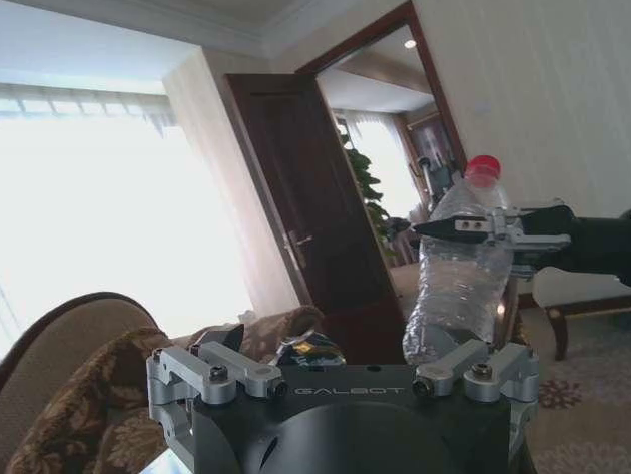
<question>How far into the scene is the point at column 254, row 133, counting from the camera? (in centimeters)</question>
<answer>approximately 231.0 cm</answer>
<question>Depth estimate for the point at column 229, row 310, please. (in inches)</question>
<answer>approximately 122.6 in</answer>
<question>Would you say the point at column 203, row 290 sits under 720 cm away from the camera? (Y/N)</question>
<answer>Y</answer>
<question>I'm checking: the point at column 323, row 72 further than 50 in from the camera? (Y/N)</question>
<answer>Y</answer>
